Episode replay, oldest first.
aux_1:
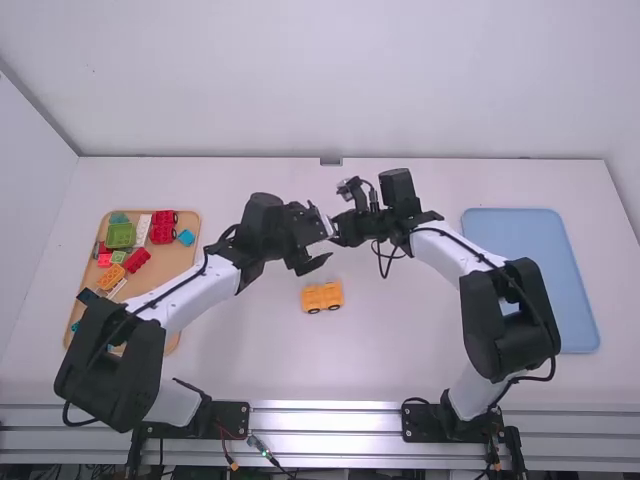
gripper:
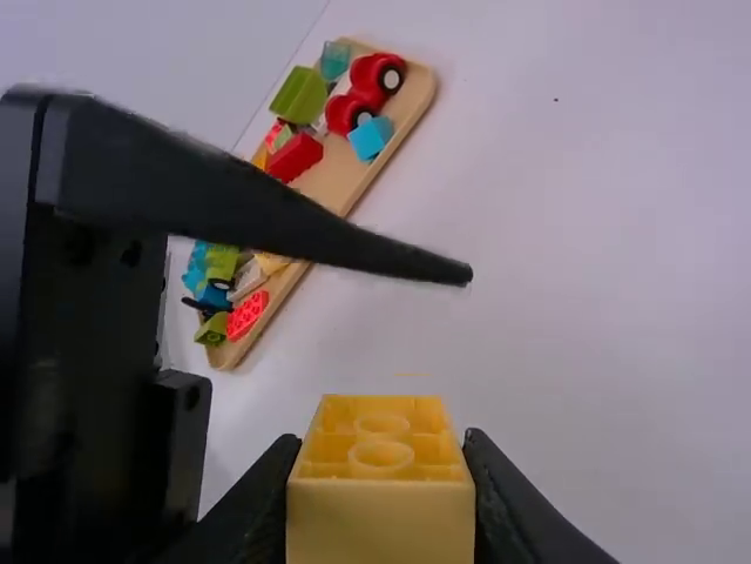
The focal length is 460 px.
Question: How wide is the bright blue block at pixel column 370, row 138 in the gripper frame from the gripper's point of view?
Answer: Approx. 43 mm

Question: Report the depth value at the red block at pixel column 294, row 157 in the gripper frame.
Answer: Approx. 518 mm

